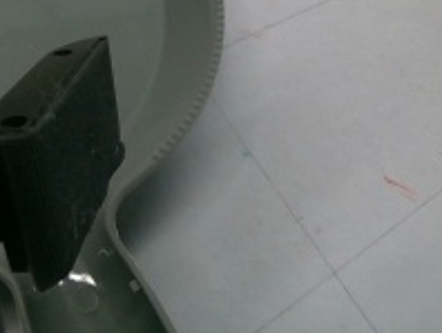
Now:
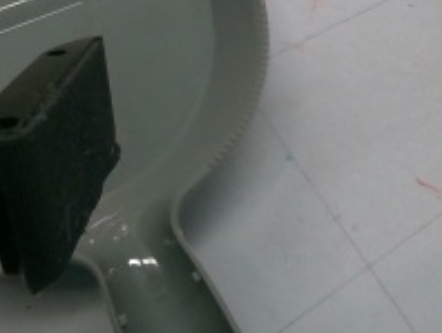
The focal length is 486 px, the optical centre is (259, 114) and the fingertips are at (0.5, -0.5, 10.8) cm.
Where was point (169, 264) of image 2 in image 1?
[105, 275]
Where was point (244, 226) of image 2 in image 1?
[194, 230]
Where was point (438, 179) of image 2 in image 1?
[407, 177]
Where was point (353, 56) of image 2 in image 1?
[316, 47]
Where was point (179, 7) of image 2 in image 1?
out of view
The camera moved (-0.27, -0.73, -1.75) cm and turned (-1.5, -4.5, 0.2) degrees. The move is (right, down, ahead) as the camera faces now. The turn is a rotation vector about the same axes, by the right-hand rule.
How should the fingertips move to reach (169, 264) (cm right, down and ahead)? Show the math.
Same point in image 1: (105, 275)
Lens distortion: small, but the point shifts too little to triangulate reliably
Estimated depth ≈ 15.2 cm
Right of the camera = (x − centre x) × depth ÷ focal length = (169 − 259) × 15.2 ÷ 486 = -2.8 cm
Down from the camera = (y − centre y) × depth ÷ focal length = (264 − 114) × 15.2 ÷ 486 = 4.7 cm
Offset = (right, down, depth) − fingertips = (-2.8, 4.7, 15.2) − (0.5, -0.5, 10.8) = (-3.3, 5.2, 4.4) cm
Between the fingers? no
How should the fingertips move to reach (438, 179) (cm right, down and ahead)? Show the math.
Same point in image 1: (407, 177)
Lens distortion: small
With the camera's turn undone = (407, 177) rotated by (1.5, 4.5, -0.2) degrees = (449, 165)
Shift in y = 165 − 179 = -14 px
Pixels from centre = 165 − 114 = 51 px
Depth = (focal length × move down − pixels from centre × move ahead) ÷ shift = (486 × (-0.73) − 51 × (-1.75)) ÷ (-14) = (-354.78 − (-89.25)) ÷ (-14) = -265.53 ÷ (-14) = 19.0 cm
Right of the camera = (x − centre x) × depth ÷ focal length = (438 − 259) × 19.0 ÷ 486 = 7.0 cm
Down from the camera = (y − centre y) × depth ÷ focal length = (179 − 114) × 19.0 ÷ 486 = 2.5 cm
Offset = (right, down, depth) − fingertips = (7.0, 2.5, 19.0) − (0.5, -0.5, 10.8) = (6.5, 3.0, 8.2) cm
Between the fingers? no
